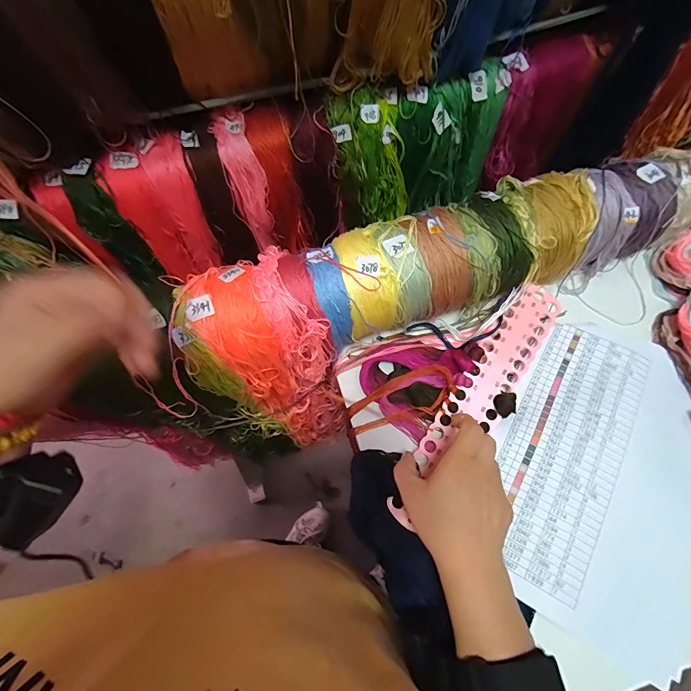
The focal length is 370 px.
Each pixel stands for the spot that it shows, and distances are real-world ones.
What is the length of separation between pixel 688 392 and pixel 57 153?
67.5cm

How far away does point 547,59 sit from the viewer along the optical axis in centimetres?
42.3

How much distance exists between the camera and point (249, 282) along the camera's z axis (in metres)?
0.348

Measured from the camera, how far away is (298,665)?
21.2cm

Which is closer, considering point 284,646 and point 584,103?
point 284,646

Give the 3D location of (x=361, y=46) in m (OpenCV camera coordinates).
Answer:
(0.015, -0.280, 0.351)

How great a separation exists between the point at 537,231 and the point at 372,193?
19.7cm

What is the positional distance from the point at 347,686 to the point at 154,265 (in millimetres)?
444

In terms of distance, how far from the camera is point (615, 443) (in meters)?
0.371

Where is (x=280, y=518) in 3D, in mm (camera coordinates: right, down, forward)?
(-212, 565, 1223)

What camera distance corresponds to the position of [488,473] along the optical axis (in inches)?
12.86

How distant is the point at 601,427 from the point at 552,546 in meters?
0.127

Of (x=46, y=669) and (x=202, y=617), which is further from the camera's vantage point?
(x=202, y=617)

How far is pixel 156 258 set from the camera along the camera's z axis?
44.8 cm

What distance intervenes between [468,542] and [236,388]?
258 mm

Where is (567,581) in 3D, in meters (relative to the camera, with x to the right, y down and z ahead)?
(0.193, 0.206, 0.326)

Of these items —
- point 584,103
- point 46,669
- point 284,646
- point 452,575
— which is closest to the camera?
point 46,669

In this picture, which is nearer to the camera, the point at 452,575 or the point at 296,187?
the point at 452,575

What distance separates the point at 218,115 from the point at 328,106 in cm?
11.5

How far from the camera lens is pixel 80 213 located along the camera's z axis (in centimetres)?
38.3

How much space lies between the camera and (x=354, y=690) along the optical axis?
216 millimetres

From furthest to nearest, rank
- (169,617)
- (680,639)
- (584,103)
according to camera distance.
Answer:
(584,103), (680,639), (169,617)

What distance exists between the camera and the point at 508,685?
243 millimetres
